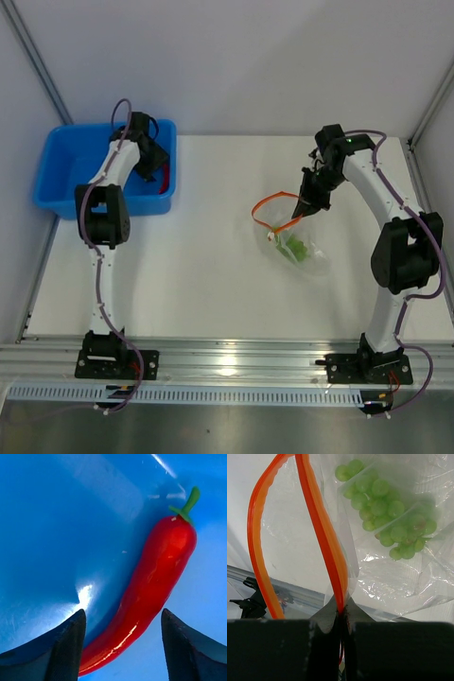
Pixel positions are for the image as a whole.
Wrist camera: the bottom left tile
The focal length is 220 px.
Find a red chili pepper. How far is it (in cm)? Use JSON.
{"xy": [152, 579], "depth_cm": 14.7}
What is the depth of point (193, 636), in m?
0.10
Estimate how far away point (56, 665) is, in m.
0.09
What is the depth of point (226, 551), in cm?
17.9
